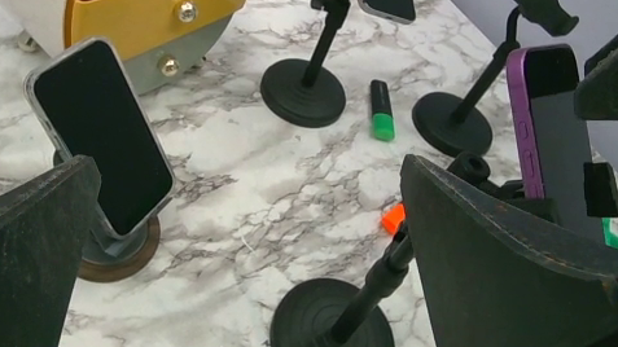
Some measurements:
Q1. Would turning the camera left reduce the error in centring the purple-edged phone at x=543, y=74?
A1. No

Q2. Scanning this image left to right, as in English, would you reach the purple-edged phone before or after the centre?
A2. After

